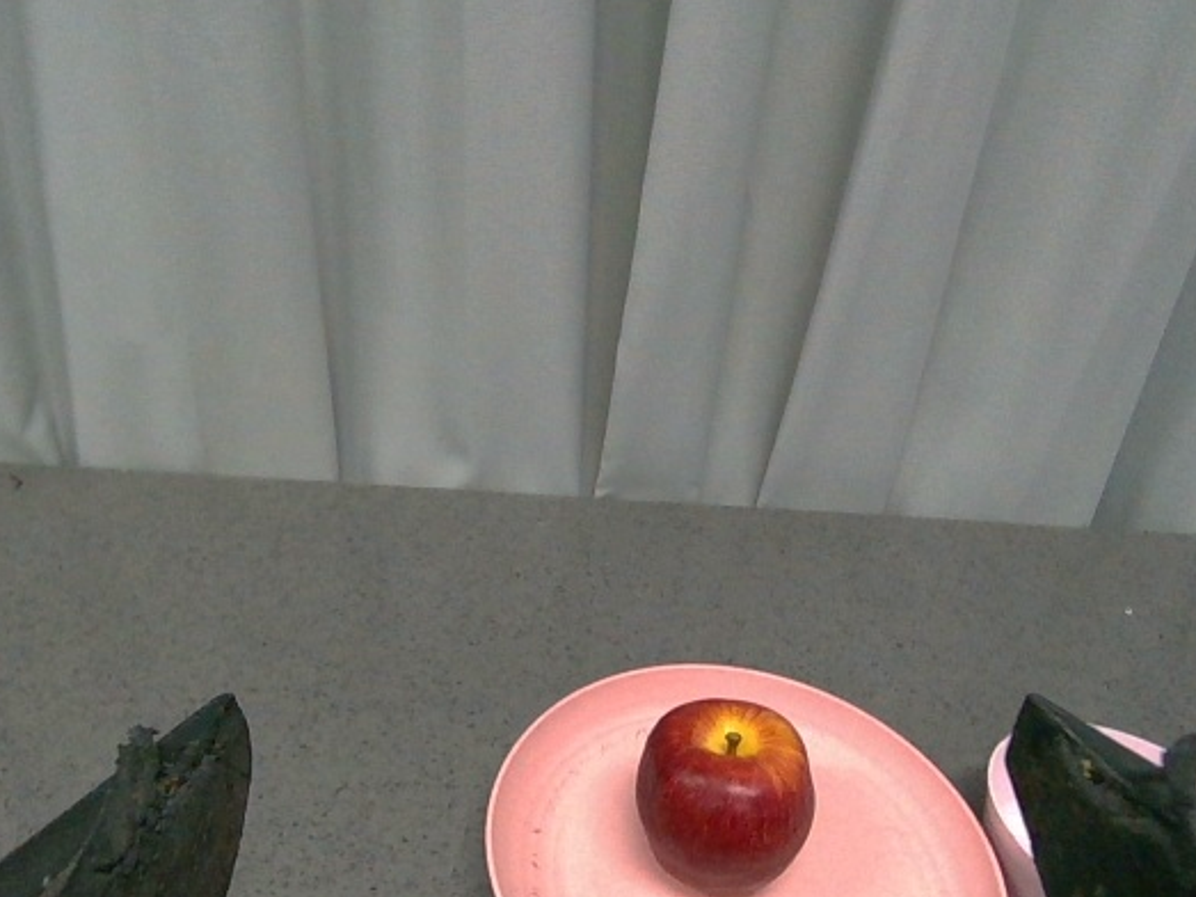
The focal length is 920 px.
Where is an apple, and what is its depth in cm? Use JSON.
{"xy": [723, 788], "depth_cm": 36.6}
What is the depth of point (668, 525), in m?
0.68
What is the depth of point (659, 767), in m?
0.38
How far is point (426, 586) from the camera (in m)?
0.60
